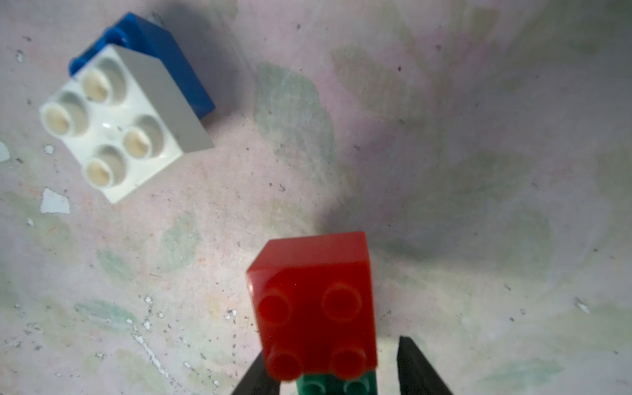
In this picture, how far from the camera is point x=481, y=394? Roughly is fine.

In camera coordinates, point x=481, y=394 has a depth of 14 centimeters.

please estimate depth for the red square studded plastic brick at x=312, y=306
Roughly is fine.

Looking through the camera, the red square studded plastic brick at x=312, y=306 is about 6 centimeters away.

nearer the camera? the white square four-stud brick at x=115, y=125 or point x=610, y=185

The nearer to the camera, of the white square four-stud brick at x=115, y=125 and point x=610, y=185, is the white square four-stud brick at x=115, y=125.

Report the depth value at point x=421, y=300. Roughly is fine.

From where the picture was taken, point x=421, y=300 is about 13 centimeters away.

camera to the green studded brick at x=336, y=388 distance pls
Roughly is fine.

The range from the camera to the green studded brick at x=336, y=388 is 9 centimeters.

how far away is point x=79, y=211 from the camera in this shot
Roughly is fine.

The image puts point x=79, y=211 at a depth of 14 centimeters.

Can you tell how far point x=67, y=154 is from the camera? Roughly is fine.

The camera sees point x=67, y=154 at a depth of 13 centimeters.

